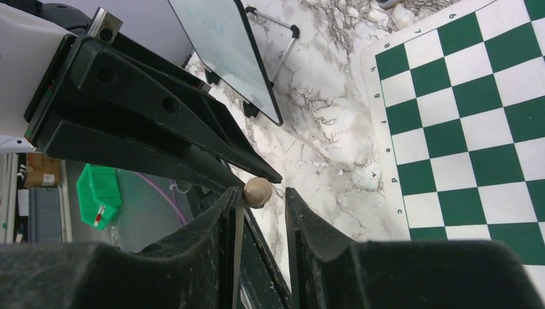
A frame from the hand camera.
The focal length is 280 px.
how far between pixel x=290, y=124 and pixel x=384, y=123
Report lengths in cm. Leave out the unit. 15.2
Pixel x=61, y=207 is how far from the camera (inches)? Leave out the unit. 75.5
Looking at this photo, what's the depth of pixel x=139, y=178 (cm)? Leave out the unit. 80.0
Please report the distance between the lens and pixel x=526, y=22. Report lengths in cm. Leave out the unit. 26.9
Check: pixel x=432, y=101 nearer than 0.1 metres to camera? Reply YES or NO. NO
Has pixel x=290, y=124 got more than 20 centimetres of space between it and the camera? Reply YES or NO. YES
